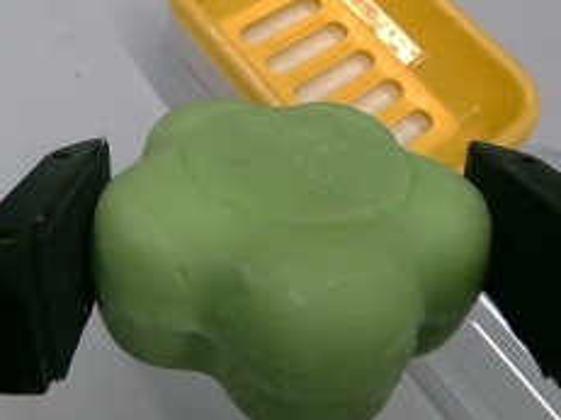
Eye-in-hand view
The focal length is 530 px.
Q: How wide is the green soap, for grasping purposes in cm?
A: 5.4 cm
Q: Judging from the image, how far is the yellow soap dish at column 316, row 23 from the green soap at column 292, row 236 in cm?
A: 17.4 cm
